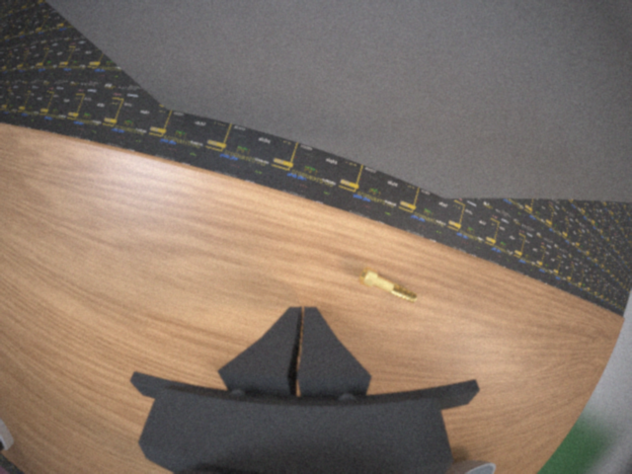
1. Estimate depth: the bolt at (385,284). Use cm.
13 centimetres.
2. Pick the nearer of the spot at (555,355) and the spot at (510,251).
The spot at (555,355).
3. Let me know the depth of the spot at (250,158). Use cm.
89 centimetres.
4. what is distance of the spot at (350,276) to the camera
Use cm.
13 centimetres.
